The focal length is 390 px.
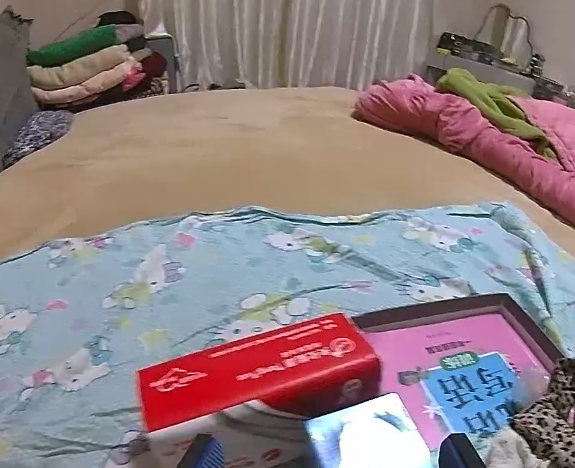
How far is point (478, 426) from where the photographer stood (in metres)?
0.29

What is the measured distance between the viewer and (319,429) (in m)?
0.23

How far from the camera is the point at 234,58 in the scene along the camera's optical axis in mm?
2569

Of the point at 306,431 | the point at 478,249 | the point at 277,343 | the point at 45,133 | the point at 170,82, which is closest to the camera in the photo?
the point at 306,431

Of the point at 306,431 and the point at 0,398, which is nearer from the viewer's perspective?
the point at 306,431

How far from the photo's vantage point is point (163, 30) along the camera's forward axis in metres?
2.28

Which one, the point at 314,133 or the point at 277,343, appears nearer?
the point at 277,343

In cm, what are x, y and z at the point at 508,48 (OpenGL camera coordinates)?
(189.1, 186.2, -294.1)

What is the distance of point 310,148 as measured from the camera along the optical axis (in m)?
0.94

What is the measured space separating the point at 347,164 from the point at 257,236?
1.193ft

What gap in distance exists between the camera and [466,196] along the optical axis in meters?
0.76

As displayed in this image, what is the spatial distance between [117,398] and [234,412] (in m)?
0.16

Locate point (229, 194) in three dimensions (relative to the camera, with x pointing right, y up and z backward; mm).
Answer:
(-103, 73, -694)

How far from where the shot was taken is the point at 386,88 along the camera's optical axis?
116.1cm

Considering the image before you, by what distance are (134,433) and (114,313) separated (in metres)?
0.17

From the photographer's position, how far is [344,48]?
2773 mm

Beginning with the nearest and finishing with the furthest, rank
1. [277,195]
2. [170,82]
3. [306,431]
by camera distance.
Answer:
[306,431]
[277,195]
[170,82]

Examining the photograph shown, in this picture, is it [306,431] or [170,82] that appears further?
[170,82]

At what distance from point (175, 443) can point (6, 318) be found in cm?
36.4

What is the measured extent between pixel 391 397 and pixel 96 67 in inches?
72.18

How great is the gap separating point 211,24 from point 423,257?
249.6 centimetres

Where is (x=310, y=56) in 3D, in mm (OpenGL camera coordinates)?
(129, 1350, -2742)

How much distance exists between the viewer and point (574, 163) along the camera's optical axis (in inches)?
32.77
